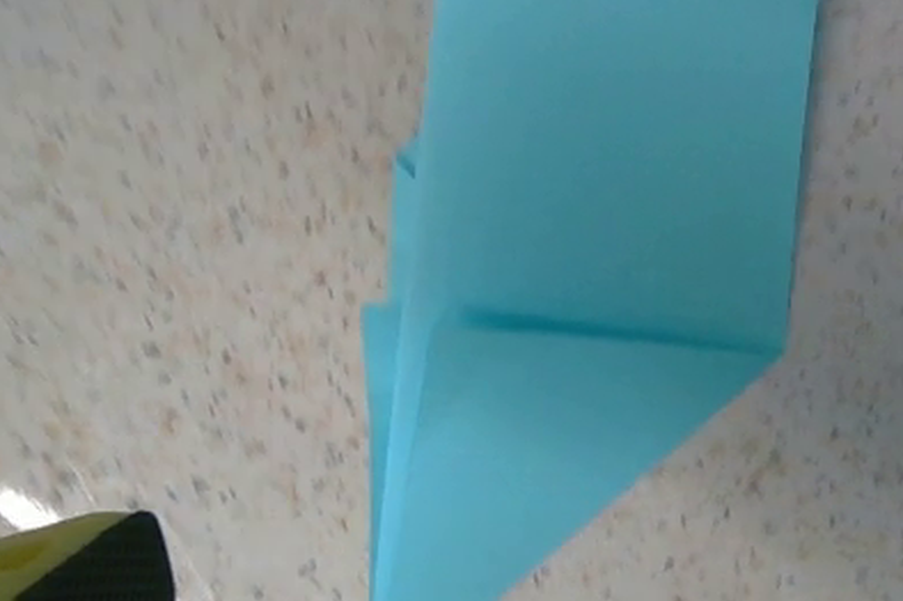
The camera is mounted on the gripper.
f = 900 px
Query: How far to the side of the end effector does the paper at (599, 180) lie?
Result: 0.7 cm right.
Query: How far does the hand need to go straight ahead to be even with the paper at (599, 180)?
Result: 14.1 cm.
